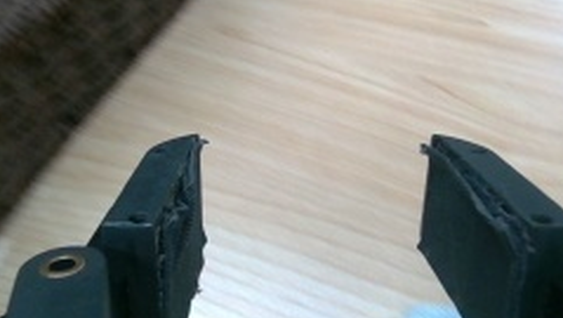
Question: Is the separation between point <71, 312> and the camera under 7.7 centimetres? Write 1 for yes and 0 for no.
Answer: 1

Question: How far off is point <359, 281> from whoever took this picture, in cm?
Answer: 20.2 centimetres

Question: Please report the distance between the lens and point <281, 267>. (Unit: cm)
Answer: 20.6 centimetres

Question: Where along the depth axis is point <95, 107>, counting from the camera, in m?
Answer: 0.253 metres

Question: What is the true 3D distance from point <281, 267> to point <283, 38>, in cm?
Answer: 13.7 centimetres

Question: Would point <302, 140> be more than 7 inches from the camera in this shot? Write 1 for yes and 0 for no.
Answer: 1

